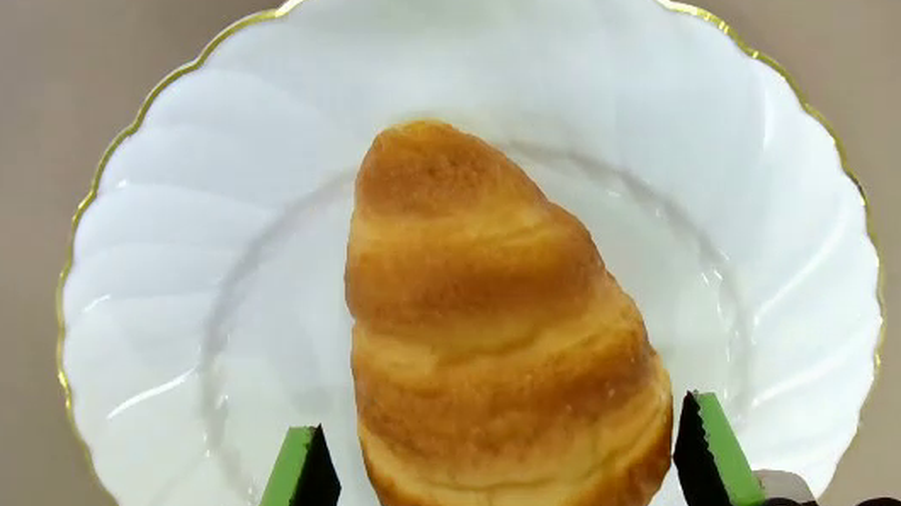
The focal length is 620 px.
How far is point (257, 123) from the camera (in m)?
0.121
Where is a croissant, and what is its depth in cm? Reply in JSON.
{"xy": [514, 389], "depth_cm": 10.7}
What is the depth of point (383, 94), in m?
0.120
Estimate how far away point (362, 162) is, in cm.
12.7
